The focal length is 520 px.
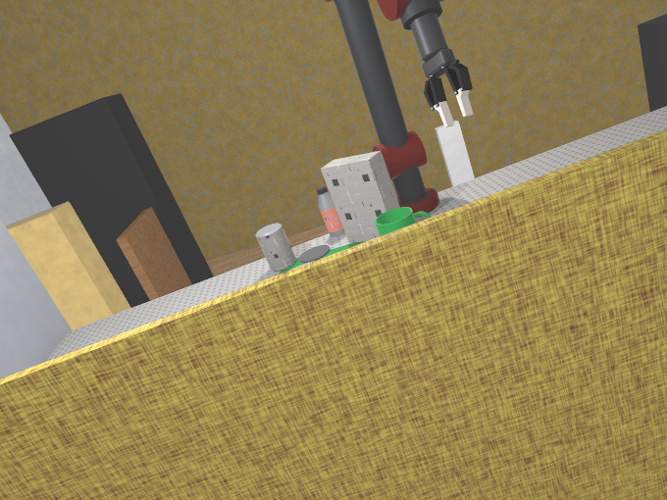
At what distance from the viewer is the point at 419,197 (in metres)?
1.379

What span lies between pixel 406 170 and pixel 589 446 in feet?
2.520

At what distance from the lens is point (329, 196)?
1.428 m

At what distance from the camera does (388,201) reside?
49.87 inches

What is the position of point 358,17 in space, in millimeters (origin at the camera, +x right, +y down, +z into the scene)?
(58, -537, 1192)

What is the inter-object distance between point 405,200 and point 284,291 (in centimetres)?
77.0

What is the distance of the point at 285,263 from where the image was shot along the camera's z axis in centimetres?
137.2

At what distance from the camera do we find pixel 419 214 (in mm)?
1155

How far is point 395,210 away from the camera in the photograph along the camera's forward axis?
1195mm

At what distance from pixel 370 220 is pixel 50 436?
2.675 feet

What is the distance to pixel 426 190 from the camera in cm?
142.7

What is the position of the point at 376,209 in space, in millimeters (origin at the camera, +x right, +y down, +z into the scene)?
(104, -100, 1272)

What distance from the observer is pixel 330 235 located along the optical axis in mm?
1487

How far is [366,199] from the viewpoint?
127.4 cm

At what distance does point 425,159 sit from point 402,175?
0.071 metres

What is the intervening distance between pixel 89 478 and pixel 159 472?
9.9 centimetres

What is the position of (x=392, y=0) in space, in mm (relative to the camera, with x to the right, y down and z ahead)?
(107, -451, 933)
